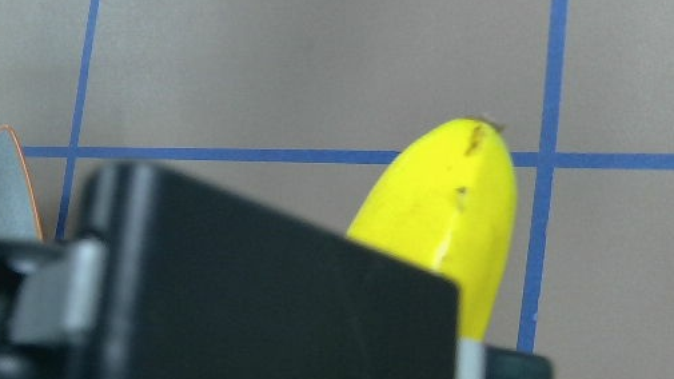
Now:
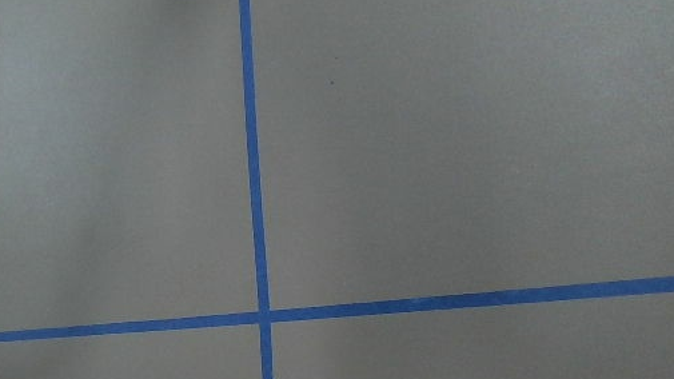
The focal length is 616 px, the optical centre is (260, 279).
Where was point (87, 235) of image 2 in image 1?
[305, 41]
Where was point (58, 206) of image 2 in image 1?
[269, 3]
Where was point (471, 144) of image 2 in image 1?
out of view
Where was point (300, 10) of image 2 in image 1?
out of view
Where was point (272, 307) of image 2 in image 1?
[561, 149]
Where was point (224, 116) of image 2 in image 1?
out of view
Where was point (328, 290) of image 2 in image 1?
[650, 134]
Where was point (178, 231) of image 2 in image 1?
[436, 44]
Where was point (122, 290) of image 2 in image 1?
[344, 111]
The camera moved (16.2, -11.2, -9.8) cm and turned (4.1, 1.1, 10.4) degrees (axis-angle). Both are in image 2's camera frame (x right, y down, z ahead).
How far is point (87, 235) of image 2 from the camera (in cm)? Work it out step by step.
Same point in image 1: (305, 41)
Lens distortion: small
Without the rotation = (305, 41) rotated by (-4.1, -1.1, -10.4) degrees = (254, 87)
Disparity in x = 254 - 87 = 167 px
Pixels from centre = 254 - 260 = -6 px
Depth = (focal length · move right - pixels from centre · move ahead) / disparity = (616 · 16.2 - (-6) · (-9.8)) / 167 = (9979.2 - 58.8) / 167 = 9920.4 / 167 = 59.4 cm
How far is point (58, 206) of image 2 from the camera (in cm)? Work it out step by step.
Same point in image 1: (269, 3)
Lens distortion: small
Without the rotation = (269, 3) rotated by (-4.1, -1.1, -10.4) degrees = (212, 58)
Disparity in x = 212 - 58 = 154 px
Pixels from centre = 212 - 260 = -48 px
Depth = (focal length · move right - pixels from centre · move ahead) / disparity = (616 · 16.2 - (-48) · (-9.8)) / 154 = (9979.2 - 470.4) / 154 = 9508.8 / 154 = 61.7 cm
